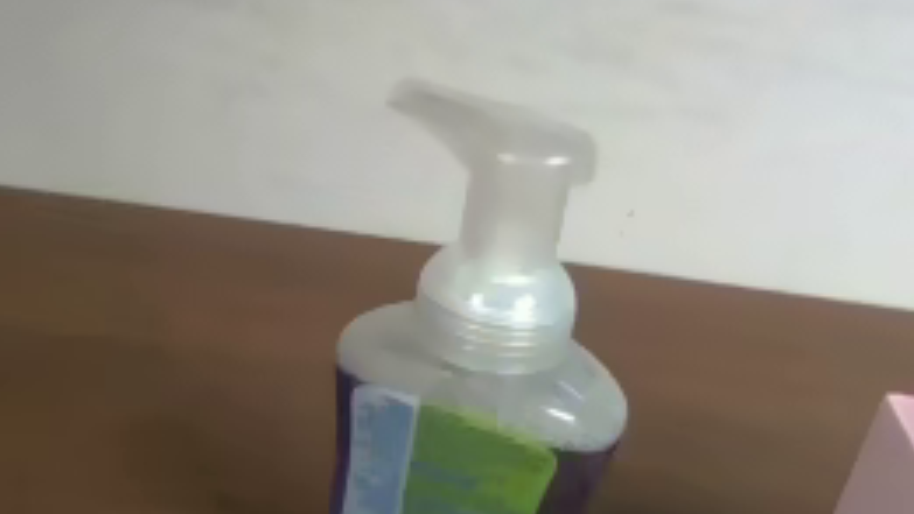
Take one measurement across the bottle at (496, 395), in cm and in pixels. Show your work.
True size ≈ 7.6 cm
Edge pixels: (337, 360), (621, 424)
Size in pixels = √((621 − 337)² + (424 − 360)²) = 291 px
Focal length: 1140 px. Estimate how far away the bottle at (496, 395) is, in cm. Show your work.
Depth = focal length × true size ÷ size in pixels = 1140 × 7.6 ÷ 291 = 29.8 cm
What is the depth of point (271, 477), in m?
0.421
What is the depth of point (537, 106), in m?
0.595
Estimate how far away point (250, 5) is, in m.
0.572
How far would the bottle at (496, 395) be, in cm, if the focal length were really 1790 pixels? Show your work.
Depth = focal length × true size ÷ size in pixels = 1790 × 7.6 ÷ 291 = 46.7 cm
